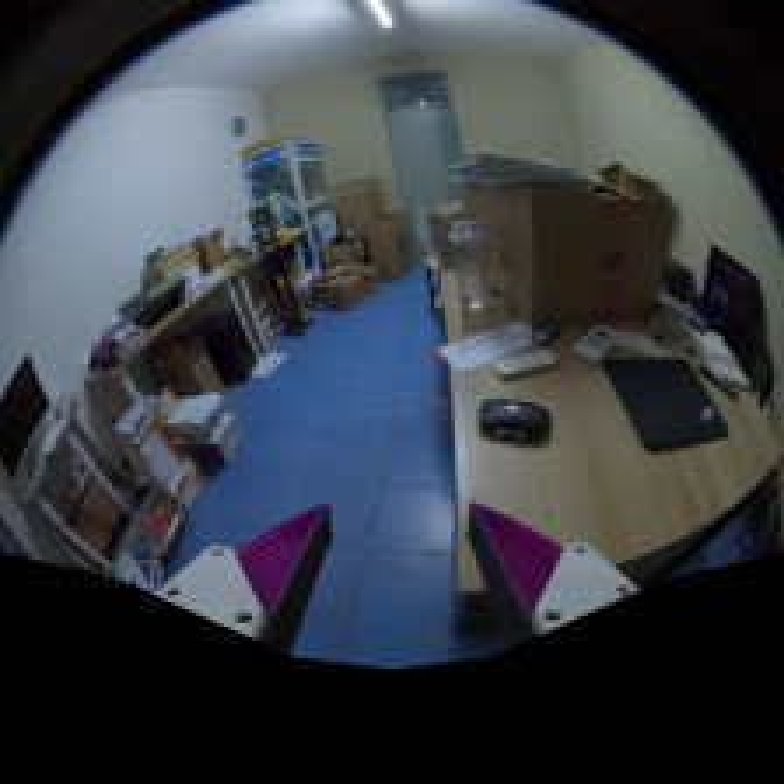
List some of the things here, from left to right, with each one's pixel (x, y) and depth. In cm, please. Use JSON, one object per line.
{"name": "cardboard box", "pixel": [183, 257], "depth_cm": 164.4}
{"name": "cardboard box", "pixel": [187, 369], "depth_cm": 161.8}
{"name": "cardboard box", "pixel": [211, 253], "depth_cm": 185.6}
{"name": "cardboard box", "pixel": [341, 292], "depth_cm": 257.2}
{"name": "cardboard box", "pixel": [348, 250], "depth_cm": 290.6}
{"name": "cardboard box", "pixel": [358, 204], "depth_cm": 275.6}
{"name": "cardboard box", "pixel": [386, 236], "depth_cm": 284.7}
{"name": "clear plastic bottle", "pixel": [467, 239], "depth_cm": 56.9}
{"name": "book stack", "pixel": [481, 166], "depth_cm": 43.5}
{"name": "black computer mouse", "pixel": [502, 418], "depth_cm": 38.1}
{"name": "white paper sheet", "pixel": [516, 337], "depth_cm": 57.5}
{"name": "white calculator", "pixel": [516, 365], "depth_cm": 48.4}
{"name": "cardboard box", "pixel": [558, 253], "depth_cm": 48.2}
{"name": "white paper sheet", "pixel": [631, 341], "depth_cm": 50.9}

